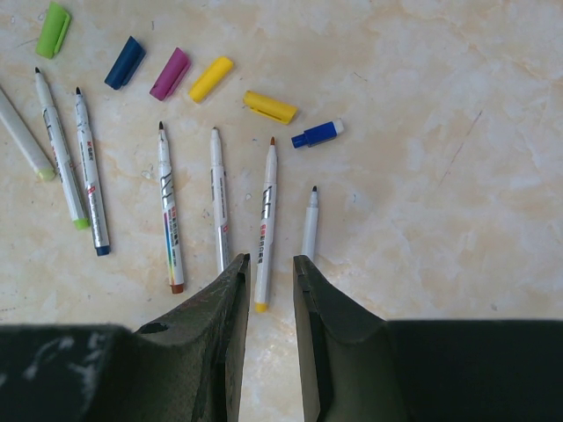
So how far away from us is the spot at (471, 202) in this picture (metres)? Return JSON.
=> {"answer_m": 0.267}
Depth reading at the spot at (515, 208) (metres)? Return JSON.
=> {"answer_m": 0.266}
What distance is the spot at (38, 203) from the camera at (metres)? Return JSON.
=> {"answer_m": 0.279}
